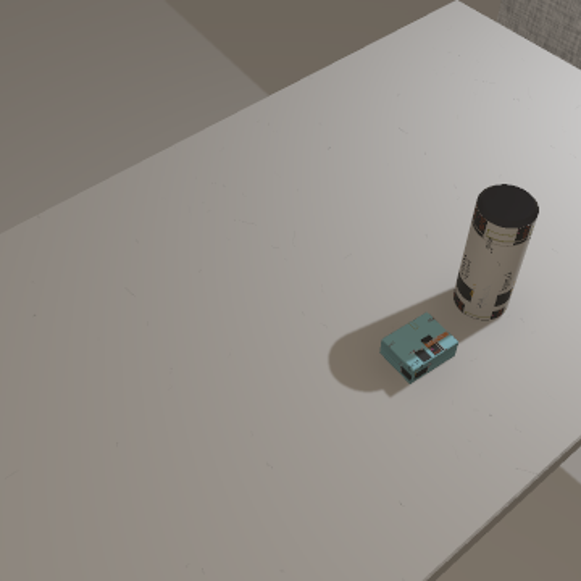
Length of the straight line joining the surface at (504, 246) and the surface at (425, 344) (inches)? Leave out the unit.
4.4

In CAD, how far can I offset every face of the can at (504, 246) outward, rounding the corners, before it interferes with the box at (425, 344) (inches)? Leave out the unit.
1.5

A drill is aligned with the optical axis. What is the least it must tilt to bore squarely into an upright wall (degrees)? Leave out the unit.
50

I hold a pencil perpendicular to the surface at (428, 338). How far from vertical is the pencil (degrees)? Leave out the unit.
0

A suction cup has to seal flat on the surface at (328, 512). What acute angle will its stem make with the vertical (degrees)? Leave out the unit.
0

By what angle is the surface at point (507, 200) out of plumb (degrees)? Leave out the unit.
90

